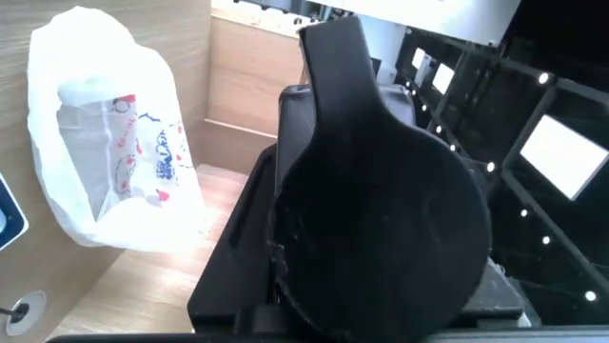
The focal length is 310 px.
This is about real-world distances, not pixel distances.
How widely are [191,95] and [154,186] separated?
0.336 m

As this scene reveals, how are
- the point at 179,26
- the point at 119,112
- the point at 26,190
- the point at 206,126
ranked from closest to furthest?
the point at 26,190, the point at 119,112, the point at 179,26, the point at 206,126

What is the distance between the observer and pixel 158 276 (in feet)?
1.894

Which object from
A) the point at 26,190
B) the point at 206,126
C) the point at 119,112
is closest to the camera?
the point at 26,190

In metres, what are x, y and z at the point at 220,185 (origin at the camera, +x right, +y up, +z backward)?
(-0.229, -0.040, -0.860)

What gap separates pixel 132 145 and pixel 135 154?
0.68 inches

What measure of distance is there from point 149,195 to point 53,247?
0.143 metres

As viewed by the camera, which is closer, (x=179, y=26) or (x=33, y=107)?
(x=33, y=107)

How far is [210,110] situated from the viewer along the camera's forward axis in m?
0.875

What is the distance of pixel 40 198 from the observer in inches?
15.56

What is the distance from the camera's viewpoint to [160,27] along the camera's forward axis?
0.547 metres

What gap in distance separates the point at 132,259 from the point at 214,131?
0.405 m

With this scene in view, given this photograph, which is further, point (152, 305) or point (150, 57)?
point (152, 305)

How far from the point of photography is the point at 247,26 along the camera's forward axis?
0.780 m

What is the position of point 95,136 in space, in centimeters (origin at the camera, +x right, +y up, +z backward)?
(-30.9, 5.1, -45.9)

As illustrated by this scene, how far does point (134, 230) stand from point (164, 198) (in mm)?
80

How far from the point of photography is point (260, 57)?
2.653 ft

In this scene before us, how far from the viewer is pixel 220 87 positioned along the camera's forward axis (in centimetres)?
84.7

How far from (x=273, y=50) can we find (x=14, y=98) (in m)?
0.573

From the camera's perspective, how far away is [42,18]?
1.093 feet

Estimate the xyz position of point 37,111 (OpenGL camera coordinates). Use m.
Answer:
(-0.256, 0.057, -0.297)

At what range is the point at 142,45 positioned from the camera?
51.1 centimetres
